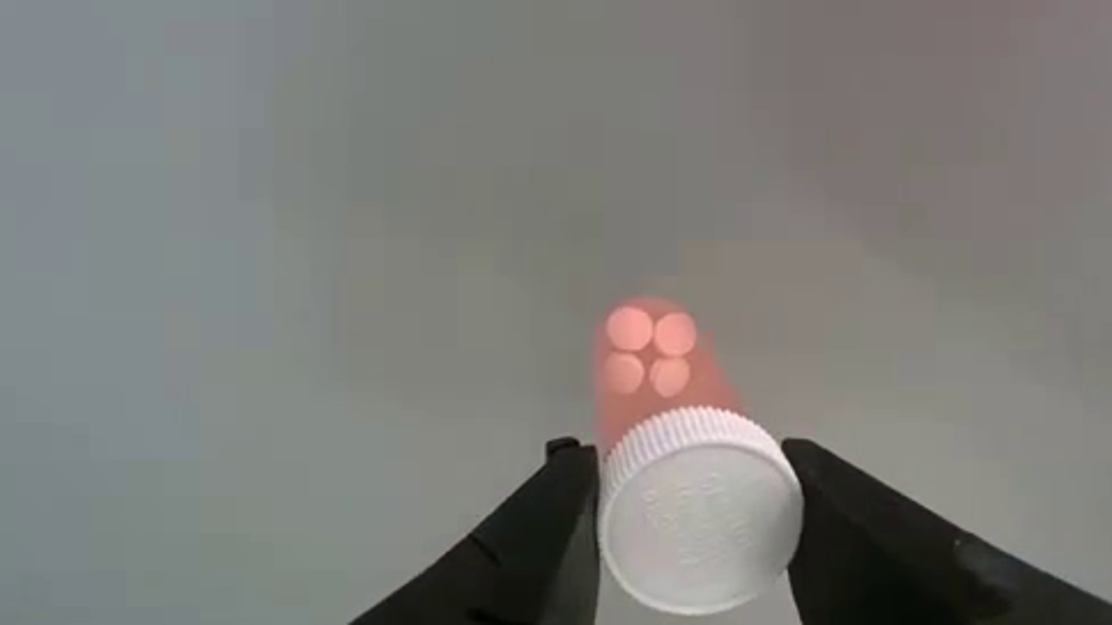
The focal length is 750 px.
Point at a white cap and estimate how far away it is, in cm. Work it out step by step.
Pixel: (699, 488)
Edges: (699, 407), (699, 614)
Apparent size = 614 − 407 = 207 px
True size ≈ 2.7 cm
Distance from the camera = focal length × true size ÷ apparent size = 750 × 2.7 ÷ 207 = 9.8 cm
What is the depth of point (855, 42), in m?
0.141
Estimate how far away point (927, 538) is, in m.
0.075
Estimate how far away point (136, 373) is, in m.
0.166
